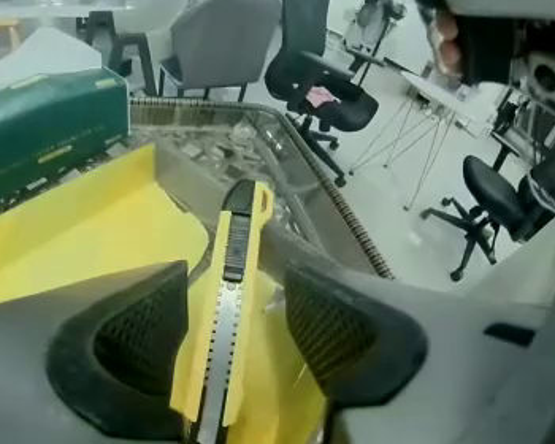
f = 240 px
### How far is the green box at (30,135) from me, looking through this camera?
~11.5 cm

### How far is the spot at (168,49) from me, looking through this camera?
~62.3 cm

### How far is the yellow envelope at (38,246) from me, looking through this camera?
~12.3 cm

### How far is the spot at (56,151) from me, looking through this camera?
~14.5 cm

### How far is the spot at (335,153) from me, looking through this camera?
~161.3 cm

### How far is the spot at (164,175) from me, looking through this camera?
~18.4 cm

